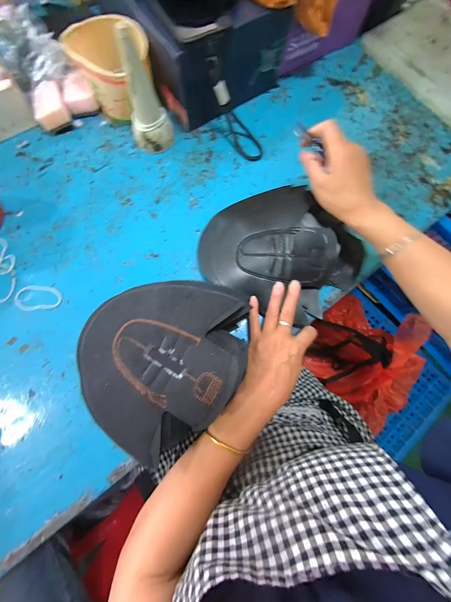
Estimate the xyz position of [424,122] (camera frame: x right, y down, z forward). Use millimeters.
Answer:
(377, -337, 431)

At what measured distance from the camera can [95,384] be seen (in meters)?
0.249

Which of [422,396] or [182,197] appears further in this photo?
[422,396]

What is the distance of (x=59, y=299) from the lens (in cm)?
34.5

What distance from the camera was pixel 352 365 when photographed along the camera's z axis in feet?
1.994

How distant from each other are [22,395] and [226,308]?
0.316 meters

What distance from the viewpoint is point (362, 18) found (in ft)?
1.455

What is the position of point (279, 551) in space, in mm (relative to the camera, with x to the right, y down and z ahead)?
(41, 187, 170)

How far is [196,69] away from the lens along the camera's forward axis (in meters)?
0.337

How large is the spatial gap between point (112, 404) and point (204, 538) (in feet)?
0.488

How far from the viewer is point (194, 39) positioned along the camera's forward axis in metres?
0.310

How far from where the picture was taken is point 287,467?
23.9cm

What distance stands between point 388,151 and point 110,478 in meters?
0.685

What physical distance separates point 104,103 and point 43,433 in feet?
1.775

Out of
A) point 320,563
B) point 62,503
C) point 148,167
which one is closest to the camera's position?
point 320,563

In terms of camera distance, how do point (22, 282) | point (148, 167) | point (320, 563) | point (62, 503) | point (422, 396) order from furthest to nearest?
point (422, 396) > point (148, 167) > point (22, 282) > point (62, 503) > point (320, 563)

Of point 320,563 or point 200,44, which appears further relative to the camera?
point 200,44

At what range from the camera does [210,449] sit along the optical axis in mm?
259

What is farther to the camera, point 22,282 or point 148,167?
point 148,167

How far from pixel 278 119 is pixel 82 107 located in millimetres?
359

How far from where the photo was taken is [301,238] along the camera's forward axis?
0.331m

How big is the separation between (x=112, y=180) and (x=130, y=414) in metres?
0.379

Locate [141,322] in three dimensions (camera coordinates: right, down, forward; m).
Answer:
(-0.098, 0.025, 0.266)
